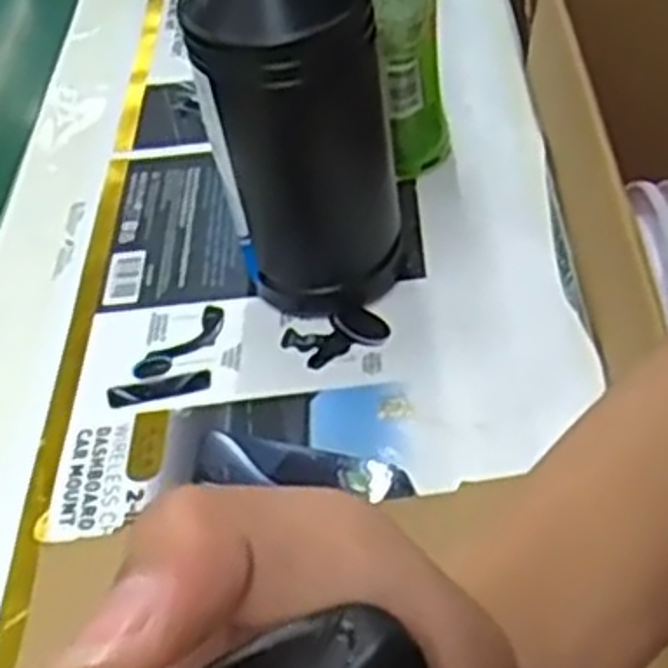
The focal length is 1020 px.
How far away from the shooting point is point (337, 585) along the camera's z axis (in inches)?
6.96

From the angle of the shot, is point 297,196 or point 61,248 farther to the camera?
point 61,248

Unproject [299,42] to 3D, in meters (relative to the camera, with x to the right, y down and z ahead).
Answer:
(-0.015, -0.125, 0.436)

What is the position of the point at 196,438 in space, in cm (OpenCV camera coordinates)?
(-6.6, 5.0, 50.1)

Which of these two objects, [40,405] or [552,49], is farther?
[552,49]

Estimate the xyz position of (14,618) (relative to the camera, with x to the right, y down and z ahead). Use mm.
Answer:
(-133, 119, 448)

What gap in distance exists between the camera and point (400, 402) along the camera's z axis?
1.629 ft

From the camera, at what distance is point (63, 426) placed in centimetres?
52.3

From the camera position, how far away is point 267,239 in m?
0.525

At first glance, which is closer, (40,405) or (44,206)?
(40,405)

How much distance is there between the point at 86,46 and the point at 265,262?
14.48 inches

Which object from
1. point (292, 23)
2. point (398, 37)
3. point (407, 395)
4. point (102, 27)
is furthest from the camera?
point (102, 27)

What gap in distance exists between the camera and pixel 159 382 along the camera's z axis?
53.2cm

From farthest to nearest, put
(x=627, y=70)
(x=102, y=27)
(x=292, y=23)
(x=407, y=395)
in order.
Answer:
(x=102, y=27), (x=627, y=70), (x=407, y=395), (x=292, y=23)

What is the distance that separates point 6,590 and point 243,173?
0.705ft

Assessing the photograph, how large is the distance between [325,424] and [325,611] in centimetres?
31.9

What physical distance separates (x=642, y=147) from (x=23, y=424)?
499mm

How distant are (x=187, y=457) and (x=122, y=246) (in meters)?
0.175

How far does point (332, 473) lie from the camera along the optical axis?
0.478 metres

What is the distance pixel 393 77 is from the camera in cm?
57.9

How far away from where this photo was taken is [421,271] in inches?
22.17

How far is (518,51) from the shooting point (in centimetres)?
70.9

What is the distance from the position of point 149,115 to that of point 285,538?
22.90 inches
